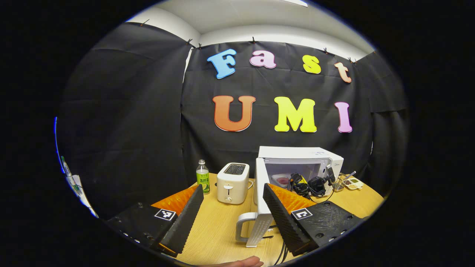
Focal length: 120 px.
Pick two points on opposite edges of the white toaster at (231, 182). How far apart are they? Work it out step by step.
Actual span ≈ 12.5 cm
Edges: (216, 182), (248, 184)
Span in the image = sqrt((248 - 216)^2 + (184 - 182)^2) = 32 px
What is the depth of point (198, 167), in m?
0.50
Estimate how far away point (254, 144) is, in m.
0.80
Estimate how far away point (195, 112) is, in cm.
81.6
